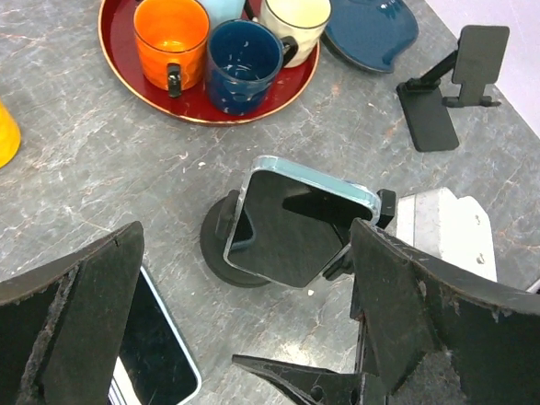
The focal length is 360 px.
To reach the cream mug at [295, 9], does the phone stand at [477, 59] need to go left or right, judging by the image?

left

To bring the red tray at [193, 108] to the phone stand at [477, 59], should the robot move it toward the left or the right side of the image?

right

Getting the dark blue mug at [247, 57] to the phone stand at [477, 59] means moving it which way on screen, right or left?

right

